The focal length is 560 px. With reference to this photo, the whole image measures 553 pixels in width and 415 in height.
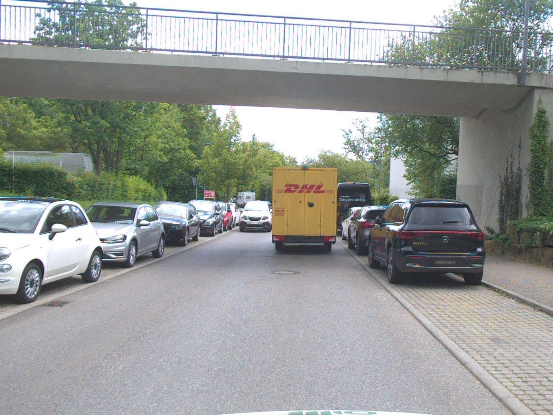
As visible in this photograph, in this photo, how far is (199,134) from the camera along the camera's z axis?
208 feet

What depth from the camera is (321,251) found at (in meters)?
19.1

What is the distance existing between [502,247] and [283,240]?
272 inches

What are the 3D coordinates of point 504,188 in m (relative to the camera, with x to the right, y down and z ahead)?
(7.85, -0.62, 18.86)

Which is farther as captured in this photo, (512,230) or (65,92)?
(65,92)

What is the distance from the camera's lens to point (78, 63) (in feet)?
52.1

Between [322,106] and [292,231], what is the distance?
526 cm

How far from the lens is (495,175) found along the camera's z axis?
19.6m

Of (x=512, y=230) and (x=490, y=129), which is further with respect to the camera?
(x=490, y=129)

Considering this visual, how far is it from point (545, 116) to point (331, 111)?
7.50 metres

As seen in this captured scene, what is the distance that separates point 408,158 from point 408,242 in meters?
22.7

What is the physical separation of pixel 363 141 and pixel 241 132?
1585 inches

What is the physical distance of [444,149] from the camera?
2948 centimetres

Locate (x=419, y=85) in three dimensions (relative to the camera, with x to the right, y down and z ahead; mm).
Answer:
(4440, -3586, 17084)

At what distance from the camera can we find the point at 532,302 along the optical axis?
8653 mm

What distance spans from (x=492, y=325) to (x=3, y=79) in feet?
49.1

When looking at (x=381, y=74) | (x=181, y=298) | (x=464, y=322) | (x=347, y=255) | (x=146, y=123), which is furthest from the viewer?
(x=146, y=123)

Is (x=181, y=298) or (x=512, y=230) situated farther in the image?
(x=512, y=230)

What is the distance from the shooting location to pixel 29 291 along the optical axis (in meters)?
8.40

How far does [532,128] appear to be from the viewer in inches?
678

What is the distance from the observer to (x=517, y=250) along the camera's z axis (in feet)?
53.7

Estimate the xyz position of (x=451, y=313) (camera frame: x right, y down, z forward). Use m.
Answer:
(2.50, 1.44, 7.87)

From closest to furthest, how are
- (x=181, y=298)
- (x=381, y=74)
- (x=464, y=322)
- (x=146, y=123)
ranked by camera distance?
(x=464, y=322) < (x=181, y=298) < (x=381, y=74) < (x=146, y=123)
